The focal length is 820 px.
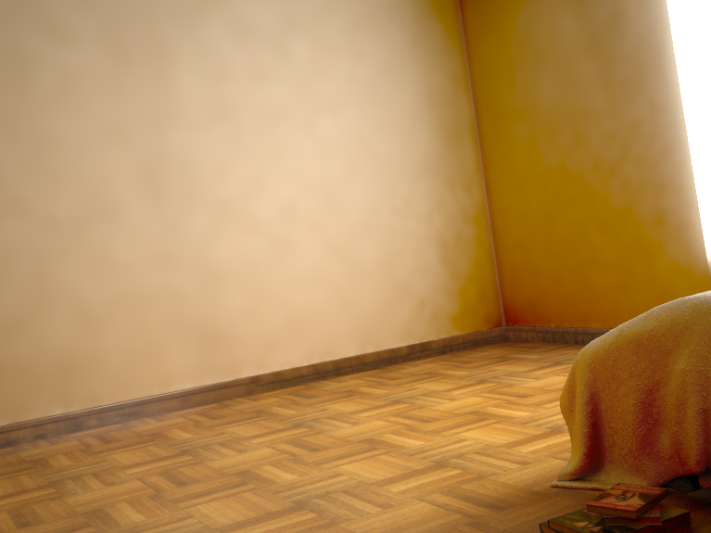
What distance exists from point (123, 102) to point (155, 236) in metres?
0.75

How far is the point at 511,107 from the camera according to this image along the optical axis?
17.4 feet

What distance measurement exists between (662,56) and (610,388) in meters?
2.58

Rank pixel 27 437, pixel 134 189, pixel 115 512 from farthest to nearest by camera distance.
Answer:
pixel 134 189
pixel 27 437
pixel 115 512

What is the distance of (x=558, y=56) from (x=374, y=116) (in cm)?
119

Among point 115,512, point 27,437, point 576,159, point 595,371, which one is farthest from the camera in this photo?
point 576,159

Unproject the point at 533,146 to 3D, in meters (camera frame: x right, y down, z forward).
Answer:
(1.13, -0.76, 5.17)

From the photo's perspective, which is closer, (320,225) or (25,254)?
(25,254)

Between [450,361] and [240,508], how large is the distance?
260 cm

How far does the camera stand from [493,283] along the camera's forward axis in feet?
18.4

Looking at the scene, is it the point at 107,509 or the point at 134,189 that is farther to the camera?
the point at 134,189

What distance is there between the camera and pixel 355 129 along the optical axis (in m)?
5.12

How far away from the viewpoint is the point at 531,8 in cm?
502

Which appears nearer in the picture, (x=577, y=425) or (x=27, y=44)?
(x=577, y=425)

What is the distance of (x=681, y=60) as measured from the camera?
4084mm

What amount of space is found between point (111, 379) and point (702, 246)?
3107 millimetres

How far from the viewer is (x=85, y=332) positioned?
4.23 meters

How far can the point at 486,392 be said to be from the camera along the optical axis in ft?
12.8

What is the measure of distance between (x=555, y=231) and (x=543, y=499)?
3.02m

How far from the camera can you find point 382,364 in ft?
16.8

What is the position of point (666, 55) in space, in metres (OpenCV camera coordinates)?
(1.64, -1.11, 4.25)

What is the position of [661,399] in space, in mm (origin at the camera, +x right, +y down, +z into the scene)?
(791, 341, 2198)

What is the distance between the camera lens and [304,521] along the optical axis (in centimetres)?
237
